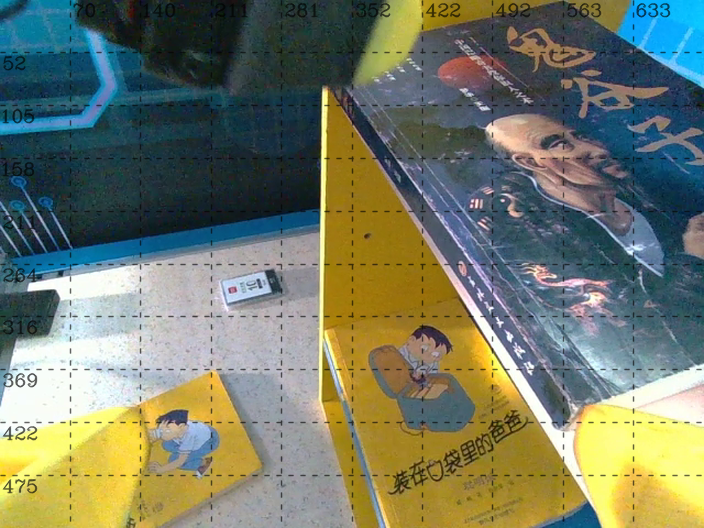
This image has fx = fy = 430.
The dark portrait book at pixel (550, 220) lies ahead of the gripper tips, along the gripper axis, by 7 cm.
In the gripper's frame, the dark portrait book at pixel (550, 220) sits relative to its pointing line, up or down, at 2 cm up.
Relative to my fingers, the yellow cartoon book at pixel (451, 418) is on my right.
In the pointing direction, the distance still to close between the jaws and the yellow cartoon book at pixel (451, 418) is 20 cm.
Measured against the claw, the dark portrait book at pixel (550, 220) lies right.
